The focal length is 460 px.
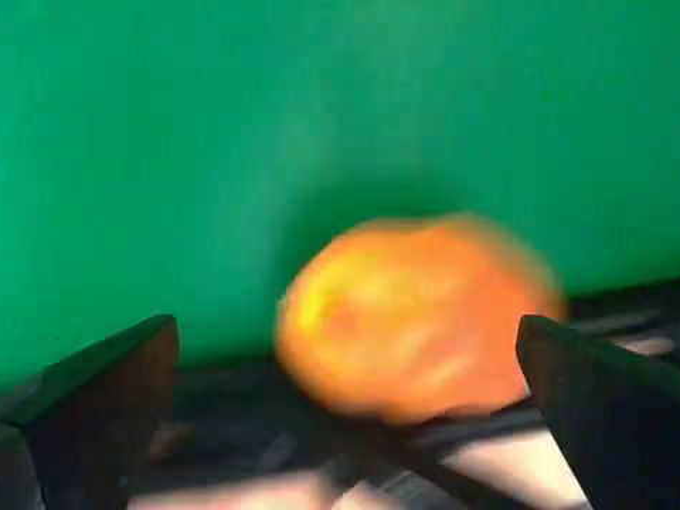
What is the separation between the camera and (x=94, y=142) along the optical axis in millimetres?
145

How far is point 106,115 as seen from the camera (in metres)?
0.142

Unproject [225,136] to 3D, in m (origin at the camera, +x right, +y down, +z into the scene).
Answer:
(-0.039, -0.041, 0.156)

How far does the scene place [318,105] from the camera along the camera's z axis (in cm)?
16.0

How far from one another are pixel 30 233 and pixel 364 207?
4.78 inches

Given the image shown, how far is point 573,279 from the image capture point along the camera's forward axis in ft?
0.762

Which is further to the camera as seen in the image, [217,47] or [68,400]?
[217,47]

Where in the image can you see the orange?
[412, 318]

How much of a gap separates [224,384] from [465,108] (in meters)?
0.142

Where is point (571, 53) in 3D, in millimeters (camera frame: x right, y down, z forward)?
(87, -76, 178)

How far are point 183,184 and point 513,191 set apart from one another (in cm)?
13.4

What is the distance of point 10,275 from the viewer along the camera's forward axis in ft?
0.512

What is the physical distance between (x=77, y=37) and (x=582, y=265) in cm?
23.0

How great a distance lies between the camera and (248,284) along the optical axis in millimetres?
184

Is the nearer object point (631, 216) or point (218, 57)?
point (218, 57)

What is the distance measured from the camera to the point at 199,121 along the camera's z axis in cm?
15.1

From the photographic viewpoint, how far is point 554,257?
0.729 feet

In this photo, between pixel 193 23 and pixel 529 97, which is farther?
pixel 529 97
